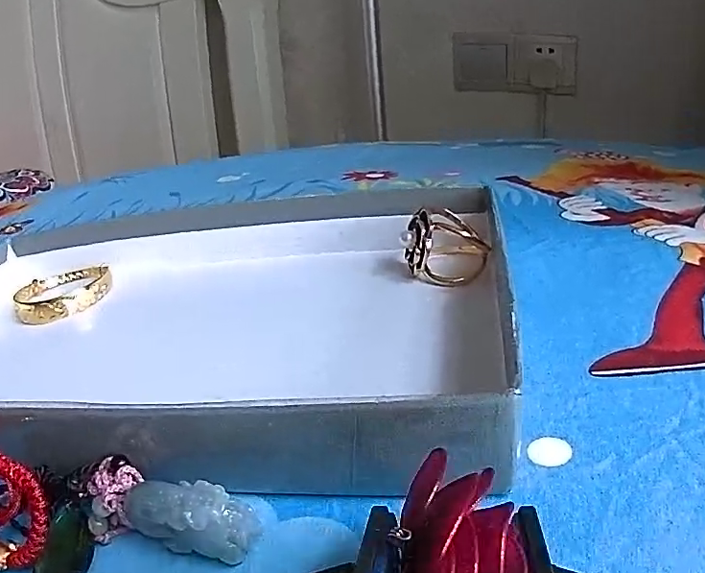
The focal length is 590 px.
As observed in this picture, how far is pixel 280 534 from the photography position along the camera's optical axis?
0.14 metres

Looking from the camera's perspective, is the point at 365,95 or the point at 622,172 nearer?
the point at 622,172

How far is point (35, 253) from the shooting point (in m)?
0.33

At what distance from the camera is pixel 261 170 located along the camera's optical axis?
0.50 metres

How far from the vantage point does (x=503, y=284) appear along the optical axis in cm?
18.9

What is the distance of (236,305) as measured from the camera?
0.25m

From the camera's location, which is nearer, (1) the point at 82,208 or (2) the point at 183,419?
(2) the point at 183,419

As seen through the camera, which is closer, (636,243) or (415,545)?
(415,545)

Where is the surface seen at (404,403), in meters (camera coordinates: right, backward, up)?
(0.011, -0.128, -0.026)

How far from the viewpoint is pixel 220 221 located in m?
0.30

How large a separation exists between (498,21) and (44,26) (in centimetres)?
80.7

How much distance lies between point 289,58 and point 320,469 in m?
0.84

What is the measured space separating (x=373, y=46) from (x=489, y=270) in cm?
59.3

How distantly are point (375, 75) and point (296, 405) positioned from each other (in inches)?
27.74

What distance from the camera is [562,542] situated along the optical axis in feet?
0.40

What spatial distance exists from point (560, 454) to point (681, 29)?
2.522 ft

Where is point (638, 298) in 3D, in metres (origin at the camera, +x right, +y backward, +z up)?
(0.119, -0.228, -0.002)

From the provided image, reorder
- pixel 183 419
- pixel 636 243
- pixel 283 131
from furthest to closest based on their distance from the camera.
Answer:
pixel 283 131
pixel 636 243
pixel 183 419

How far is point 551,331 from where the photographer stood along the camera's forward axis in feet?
0.69

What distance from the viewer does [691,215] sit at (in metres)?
0.32

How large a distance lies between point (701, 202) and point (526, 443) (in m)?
0.28

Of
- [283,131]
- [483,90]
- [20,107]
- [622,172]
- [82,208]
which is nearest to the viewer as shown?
[622,172]

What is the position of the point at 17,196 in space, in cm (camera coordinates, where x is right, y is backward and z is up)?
(-49.4, -76.7, 14.9)
